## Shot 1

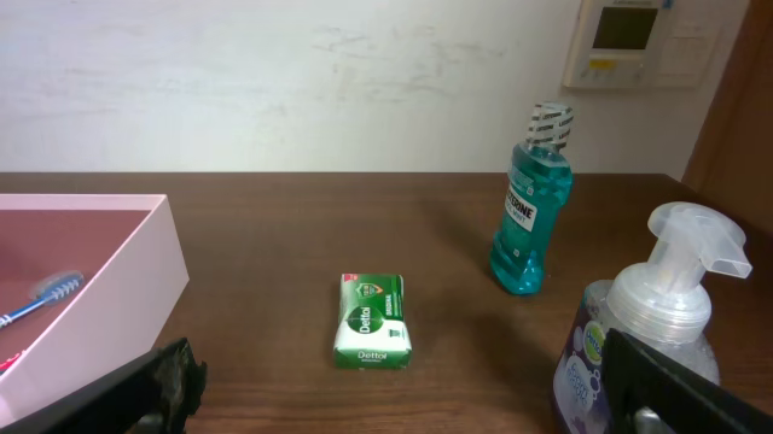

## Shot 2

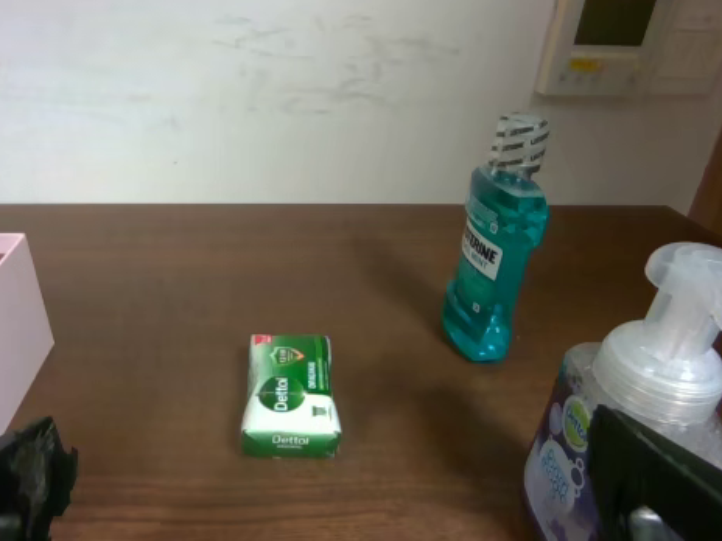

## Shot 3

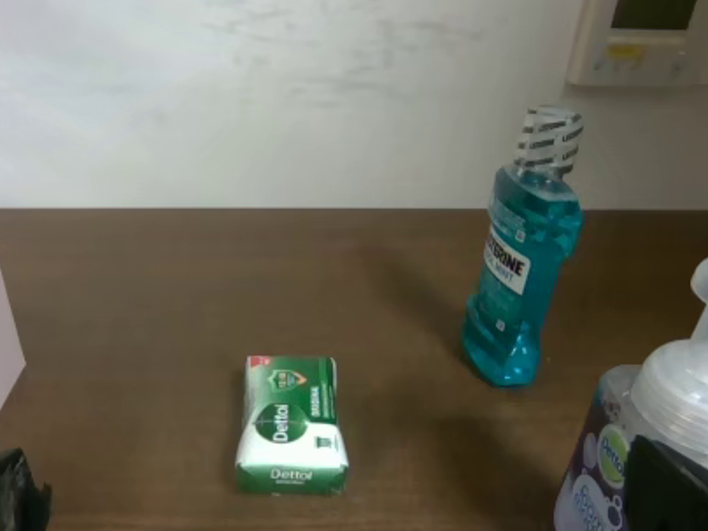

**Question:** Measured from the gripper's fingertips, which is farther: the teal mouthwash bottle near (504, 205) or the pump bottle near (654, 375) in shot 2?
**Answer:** the teal mouthwash bottle

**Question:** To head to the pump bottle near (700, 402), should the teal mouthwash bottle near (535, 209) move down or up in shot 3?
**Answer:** down

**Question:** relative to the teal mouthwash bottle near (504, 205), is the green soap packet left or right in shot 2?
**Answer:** left

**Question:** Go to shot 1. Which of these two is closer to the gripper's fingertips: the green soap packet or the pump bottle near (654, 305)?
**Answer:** the pump bottle

